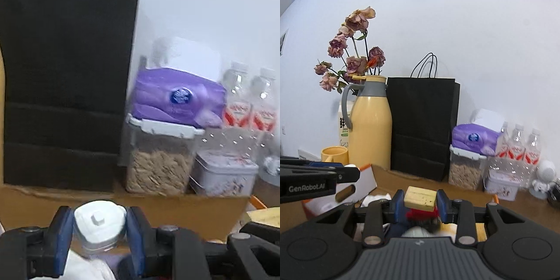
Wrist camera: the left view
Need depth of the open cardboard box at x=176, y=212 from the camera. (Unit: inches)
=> approx. 15.3 in
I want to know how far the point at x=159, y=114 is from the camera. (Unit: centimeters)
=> approx. 48.2 cm
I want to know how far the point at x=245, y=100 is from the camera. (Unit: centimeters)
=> approx. 61.6 cm
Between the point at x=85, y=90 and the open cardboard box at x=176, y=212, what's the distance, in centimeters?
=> approx. 21.8 cm
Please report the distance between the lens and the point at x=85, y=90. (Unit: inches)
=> approx. 18.6 in
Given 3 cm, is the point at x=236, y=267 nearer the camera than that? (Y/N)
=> N
